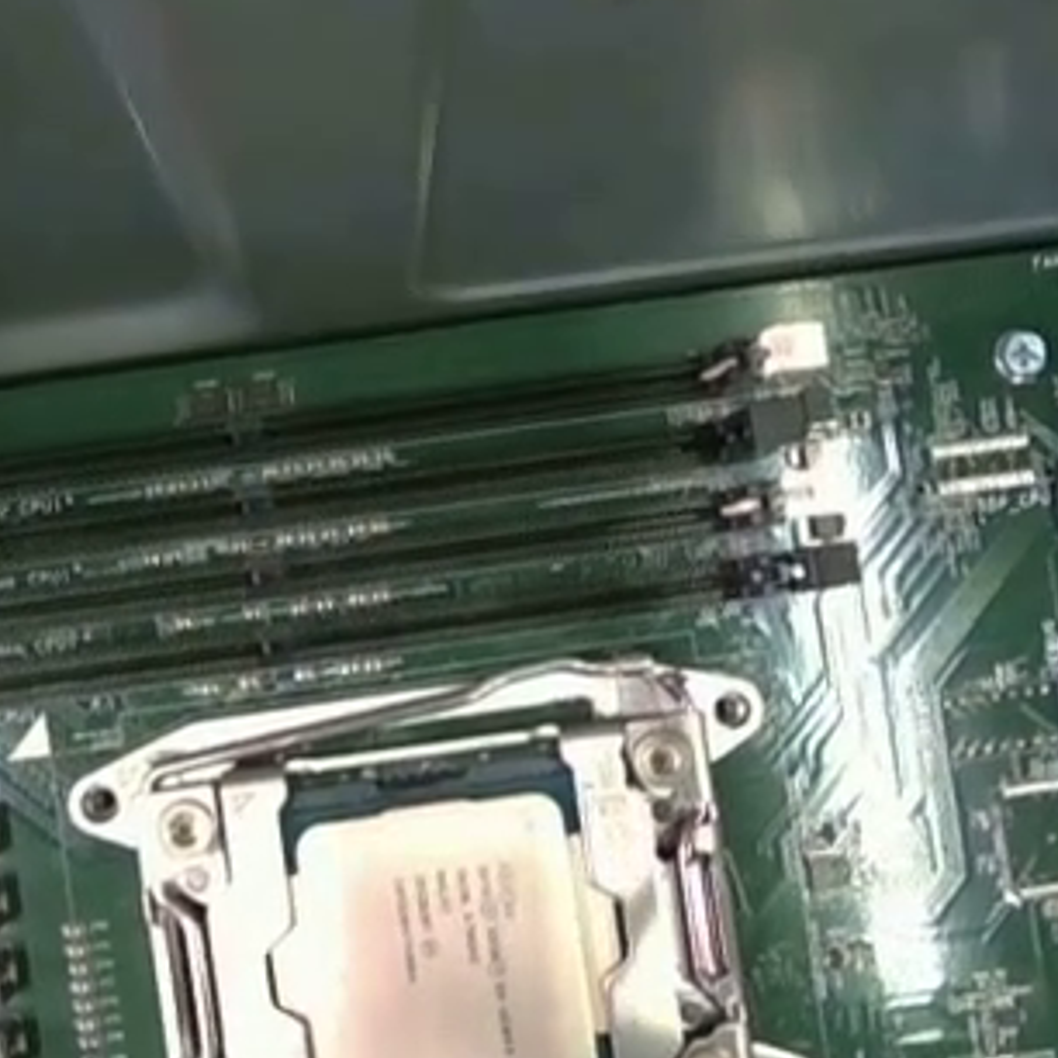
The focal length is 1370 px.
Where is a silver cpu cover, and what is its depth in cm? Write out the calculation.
Position in the image: (468, 879)
Edges: (162, 998), (730, 911)
Size in pixels = √((730 - 162)² + (998 - 911)²) = 575 px
Physical size ≈ 8.2 cm
Distance from the camera = focal length × physical size / size in pixels = 1370 × 8.2 / 575 = 19.5 cm
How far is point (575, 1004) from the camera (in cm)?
19.4
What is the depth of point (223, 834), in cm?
19.7
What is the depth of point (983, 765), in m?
0.205
